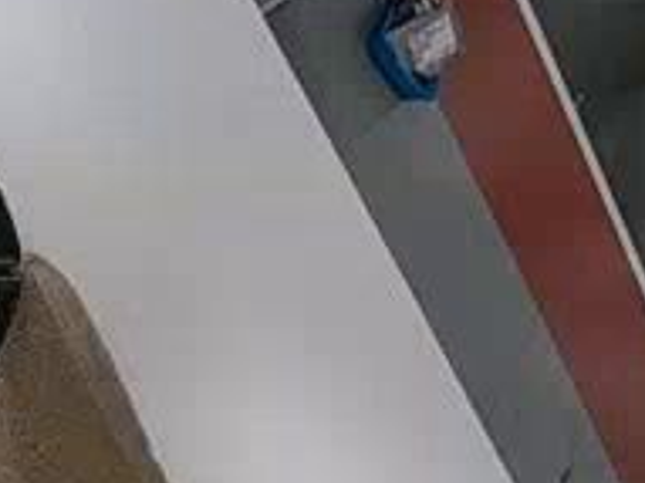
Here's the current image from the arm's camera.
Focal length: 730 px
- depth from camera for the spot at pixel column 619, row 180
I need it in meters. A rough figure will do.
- Depth: 3.18 meters.
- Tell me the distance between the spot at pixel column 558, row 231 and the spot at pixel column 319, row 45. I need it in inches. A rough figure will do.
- Roughly 49 inches.
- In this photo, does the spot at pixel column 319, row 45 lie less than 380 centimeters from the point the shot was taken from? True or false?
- true
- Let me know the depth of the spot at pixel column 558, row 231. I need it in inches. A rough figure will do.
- Close to 103 inches.
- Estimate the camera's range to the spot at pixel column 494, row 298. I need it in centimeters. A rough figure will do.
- Roughly 217 centimeters.
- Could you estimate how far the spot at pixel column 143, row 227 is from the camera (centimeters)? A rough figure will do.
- It's roughly 30 centimeters from the lens.
